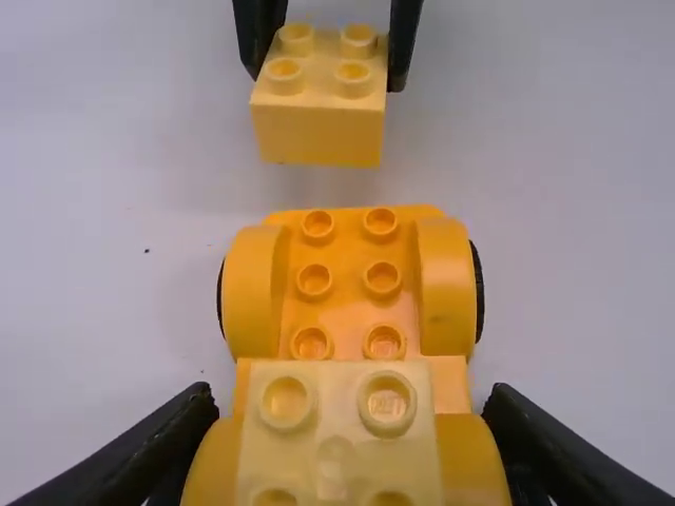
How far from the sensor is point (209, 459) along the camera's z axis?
0.232 ft

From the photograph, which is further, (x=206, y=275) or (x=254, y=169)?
(x=254, y=169)

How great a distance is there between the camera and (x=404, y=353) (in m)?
0.09

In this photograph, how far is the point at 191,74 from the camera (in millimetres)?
186

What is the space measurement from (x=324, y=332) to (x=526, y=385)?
56 mm

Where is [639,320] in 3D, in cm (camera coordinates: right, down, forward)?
(8.1, 1.8, 11.2)

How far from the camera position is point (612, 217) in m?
0.13

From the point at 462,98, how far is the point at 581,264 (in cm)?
8.1

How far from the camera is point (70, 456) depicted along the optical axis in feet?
0.35

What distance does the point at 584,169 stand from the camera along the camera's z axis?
14.1cm

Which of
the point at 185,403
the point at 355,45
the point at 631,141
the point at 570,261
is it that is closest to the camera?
the point at 185,403

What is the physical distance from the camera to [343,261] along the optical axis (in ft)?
0.34

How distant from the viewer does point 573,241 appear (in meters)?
0.13

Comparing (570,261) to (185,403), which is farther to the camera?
(570,261)

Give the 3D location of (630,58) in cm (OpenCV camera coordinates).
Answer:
(11.7, -8.2, 16.8)

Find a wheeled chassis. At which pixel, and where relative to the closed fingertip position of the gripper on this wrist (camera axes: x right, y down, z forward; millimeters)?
(349, 253), offset (0, -35, 10)

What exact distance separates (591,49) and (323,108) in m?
0.14

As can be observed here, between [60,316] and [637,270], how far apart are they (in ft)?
0.58
